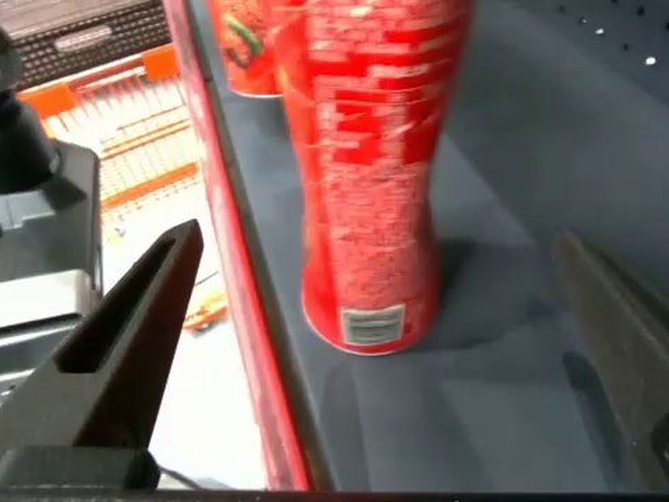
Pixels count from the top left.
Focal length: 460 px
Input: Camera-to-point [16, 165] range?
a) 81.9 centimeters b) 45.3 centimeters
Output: b
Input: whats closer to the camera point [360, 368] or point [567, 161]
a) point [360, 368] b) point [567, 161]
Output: a
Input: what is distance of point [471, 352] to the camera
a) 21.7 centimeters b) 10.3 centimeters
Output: a
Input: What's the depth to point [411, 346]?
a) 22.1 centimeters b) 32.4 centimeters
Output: a
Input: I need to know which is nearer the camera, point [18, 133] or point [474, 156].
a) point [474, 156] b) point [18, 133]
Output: a
